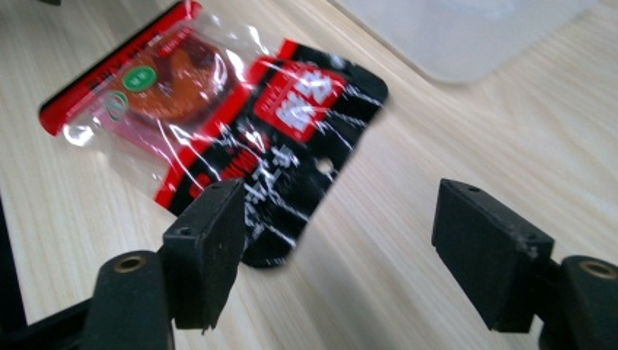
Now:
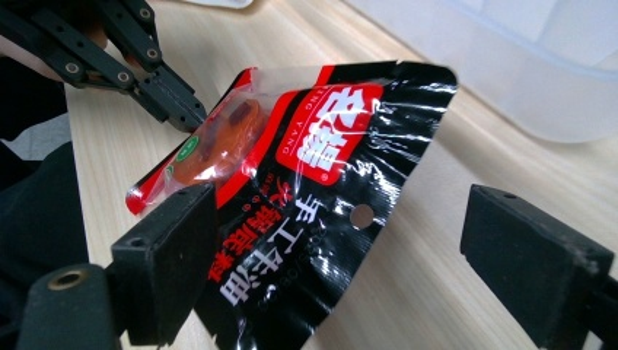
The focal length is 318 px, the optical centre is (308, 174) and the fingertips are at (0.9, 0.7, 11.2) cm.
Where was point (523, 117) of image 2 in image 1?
[424, 62]
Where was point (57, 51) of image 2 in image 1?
out of view
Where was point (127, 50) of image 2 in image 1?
out of view
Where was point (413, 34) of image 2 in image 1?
out of view
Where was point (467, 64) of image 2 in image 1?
[382, 17]
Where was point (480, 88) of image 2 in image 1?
[392, 37]
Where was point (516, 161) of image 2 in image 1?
[419, 98]
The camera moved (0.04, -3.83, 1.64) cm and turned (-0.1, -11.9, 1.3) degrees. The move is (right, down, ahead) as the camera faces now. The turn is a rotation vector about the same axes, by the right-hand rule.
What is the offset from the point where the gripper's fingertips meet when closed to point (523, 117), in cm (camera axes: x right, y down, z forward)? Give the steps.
In image 1: (424, 62)
Lens distortion: small
Corrected for the turn = (424, 62) rotated by (0.1, 11.9, -1.3) degrees = (503, 46)
Shift in y = 46 - 117 = -71 px
Pixels from centre = 46 - 174 = -128 px
Depth = (focal length * move down - pixels from centre * move ahead) / shift = (318 * (-3.83) - (-128) * 1.64) / (-71) = (-1217.94 - (-209.92)) / (-71) = -1008.02 / (-71) = 14.2 cm
Right of the camera = (x - centre x) * depth / focal length = (523 - 308) * 14.2 / 318 = 9.6 cm
Down from the camera = (y - centre y) * depth / focal length = (117 - 174) * 14.2 / 318 = -2.5 cm
Offset = (right, down, depth) - fingertips = (9.6, -2.5, 14.2) - (0.9, 0.7, 11.2) = (8.7, -3.2, 3.0) cm
Between the fingers? no
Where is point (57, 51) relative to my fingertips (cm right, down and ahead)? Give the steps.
In image 1: out of view, so can't triangulate
Depth by eye ~ 16.2 cm
Right of the camera ~ -12.9 cm
Down from the camera ~ -6.4 cm
Offset = (right, down, depth) - fingertips = (-12.9, -6.4, 16.2) - (0.9, 0.7, 11.2) = (-13.8, -7.1, 5.0) cm
Between the fingers? no
